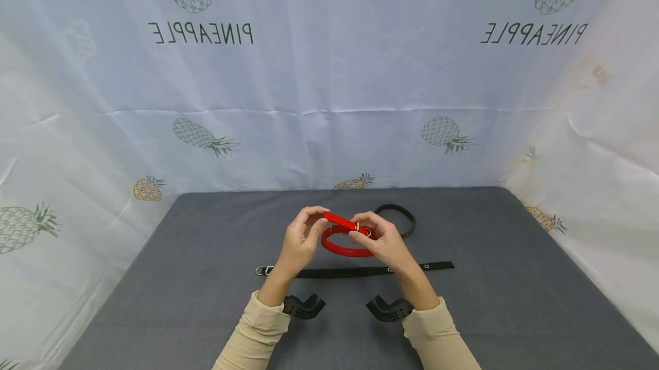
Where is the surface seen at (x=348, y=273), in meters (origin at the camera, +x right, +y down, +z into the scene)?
(0.042, 0.223, 0.533)

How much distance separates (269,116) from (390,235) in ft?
1.301

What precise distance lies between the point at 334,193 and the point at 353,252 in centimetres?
28.0

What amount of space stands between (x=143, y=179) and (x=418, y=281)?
30.41 inches

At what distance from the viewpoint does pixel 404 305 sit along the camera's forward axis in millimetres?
353

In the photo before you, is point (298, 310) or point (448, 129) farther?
point (448, 129)

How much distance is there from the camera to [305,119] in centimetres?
54.2

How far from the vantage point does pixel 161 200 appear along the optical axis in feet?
2.466

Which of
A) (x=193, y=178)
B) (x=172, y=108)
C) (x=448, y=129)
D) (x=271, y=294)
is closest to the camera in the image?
(x=271, y=294)

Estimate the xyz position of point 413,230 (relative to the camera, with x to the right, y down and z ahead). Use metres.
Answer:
(0.215, 0.130, 0.609)

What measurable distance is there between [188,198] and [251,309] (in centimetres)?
48.6

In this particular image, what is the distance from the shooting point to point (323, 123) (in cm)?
55.6

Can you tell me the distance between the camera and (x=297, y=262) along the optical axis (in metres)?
0.354

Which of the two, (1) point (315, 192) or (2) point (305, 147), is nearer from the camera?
(2) point (305, 147)

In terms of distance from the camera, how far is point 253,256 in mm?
557

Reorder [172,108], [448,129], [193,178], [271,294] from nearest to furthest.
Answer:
1. [271,294]
2. [172,108]
3. [448,129]
4. [193,178]

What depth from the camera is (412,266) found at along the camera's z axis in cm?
35.5

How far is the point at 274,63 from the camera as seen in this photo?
46.5 centimetres

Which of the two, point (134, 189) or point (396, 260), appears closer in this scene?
point (396, 260)

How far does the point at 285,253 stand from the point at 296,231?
0.136 ft

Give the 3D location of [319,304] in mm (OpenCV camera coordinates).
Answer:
(-16, 212, 375)

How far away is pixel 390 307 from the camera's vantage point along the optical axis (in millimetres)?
353

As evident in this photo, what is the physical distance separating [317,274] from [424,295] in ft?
0.846
